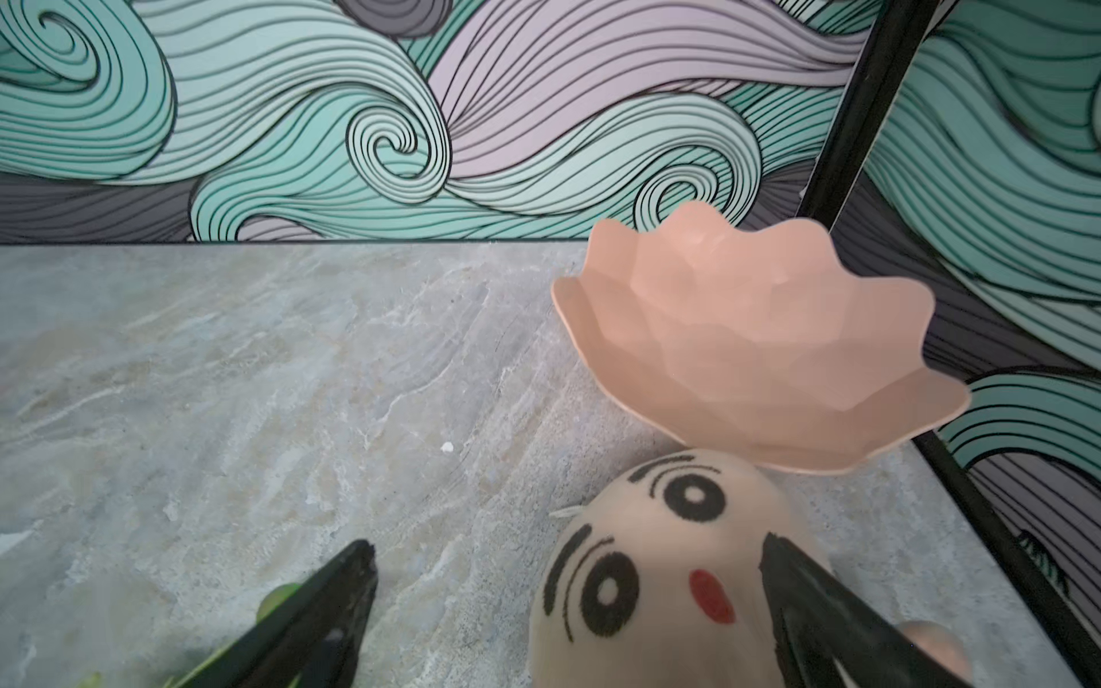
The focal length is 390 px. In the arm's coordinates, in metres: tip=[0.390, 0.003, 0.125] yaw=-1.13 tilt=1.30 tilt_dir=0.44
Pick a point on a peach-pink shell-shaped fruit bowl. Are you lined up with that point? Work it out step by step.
Peach-pink shell-shaped fruit bowl: at (754, 350)
Where the gripper would land if it went straight down: (560, 619)
Error right in the image ≈ 0.165 m
Error up in the image ≈ 0.204 m
Image right, in the arm's axes = (cos(yaw), sin(yaw)) = (cos(-1.13), sin(-1.13)) = (0.427, -0.904)
Image up, in the arm's axes = (-sin(yaw), cos(yaw)) = (0.904, 0.427)
Move = error right × image right + error up × image up = 0.165 × (0.427, -0.904) + 0.204 × (0.904, 0.427) = (0.255, -0.062) m
Target = tip + move = (0.390, 0.003) + (0.255, -0.062) = (0.645, -0.059) m
Distance to move = √(0.255² + (-0.062)²) = 0.262 m
Lined up (within 0.02 m)? 0.262 ≥ 0.02, so no
